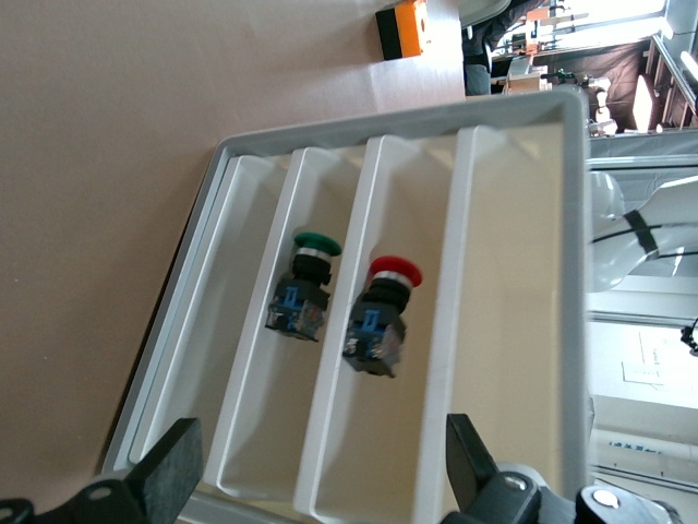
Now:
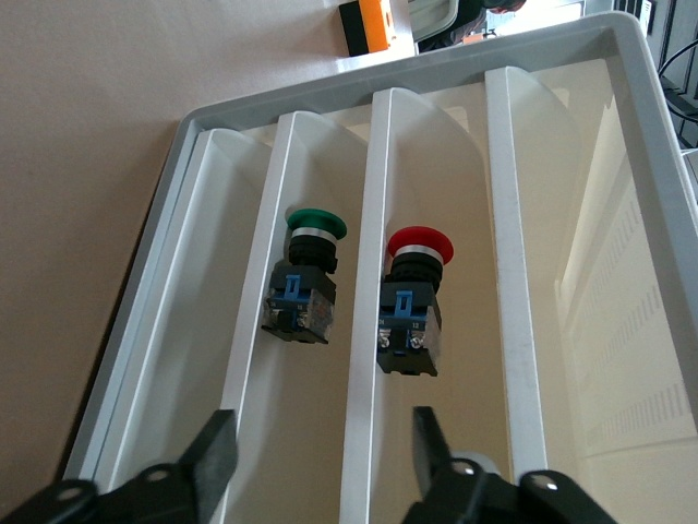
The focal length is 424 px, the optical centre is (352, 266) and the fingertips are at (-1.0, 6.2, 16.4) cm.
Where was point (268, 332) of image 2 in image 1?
[270, 330]
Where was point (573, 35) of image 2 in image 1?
[534, 104]
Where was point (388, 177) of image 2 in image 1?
[372, 213]
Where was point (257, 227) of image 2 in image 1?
[267, 245]
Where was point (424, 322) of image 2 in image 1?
[382, 337]
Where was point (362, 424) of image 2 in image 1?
[323, 411]
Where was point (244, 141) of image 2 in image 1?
[266, 165]
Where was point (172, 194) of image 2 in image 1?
[205, 212]
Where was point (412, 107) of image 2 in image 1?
[401, 151]
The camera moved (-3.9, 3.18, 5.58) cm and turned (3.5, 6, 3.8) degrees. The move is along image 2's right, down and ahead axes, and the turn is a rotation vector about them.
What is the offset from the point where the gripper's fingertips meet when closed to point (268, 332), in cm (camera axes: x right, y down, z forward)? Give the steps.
Match in image 1: (270, 330)
Lens distortion: small
Without the rotation = (270, 330) rotated by (-3.5, -6, -3.8) degrees = (227, 366)
Shift in x = 227 - 268 = -41 px
Pixels from centre = 227 - 352 = -125 px
Depth = (focal length * move right - pixels from centre * move ahead) / shift = (424 * (-3.9) - (-125) * 5.58) / (-41) = (-1653.6 - (-697.5)) / (-41) = -956.1 / (-41) = 23.3 cm
Right of the camera = (x - centre x) * depth / focal length = (268 - 352) * 23.3 / 424 = -4.6 cm
Down from the camera = (y - centre y) * depth / focal length = (332 - 266) * 23.3 / 424 = 3.6 cm
Offset = (right, down, depth) - fingertips = (-4.6, 3.6, 23.3) - (-1.0, 6.2, 16.4) = (-3.6, -2.6, 6.9) cm
Is that point where the fingertips would close? no
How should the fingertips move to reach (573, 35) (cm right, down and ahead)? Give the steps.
Match in image 1: (534, 104)
Lens distortion: small
Without the rotation = (534, 104) rotated by (-3.5, -6, -3.8) degrees = (471, 129)
Shift in x = 471 - 573 = -102 px
Pixels from centre = 471 - 352 = 119 px
Depth = (focal length * move right - pixels from centre * move ahead) / shift = (424 * (-3.9) - 119 * 5.58) / (-102) = (-1653.6 - 664.02) / (-102) = -2317.62 / (-102) = 22.7 cm
Right of the camera ~ 12.0 cm
Down from the camera ~ -12.6 cm
Offset = (right, down, depth) - fingertips = (12.0, -12.6, 22.7) - (-1.0, 6.2, 16.4) = (13.0, -18.8, 6.3) cm
Is that point where the fingertips would close? no
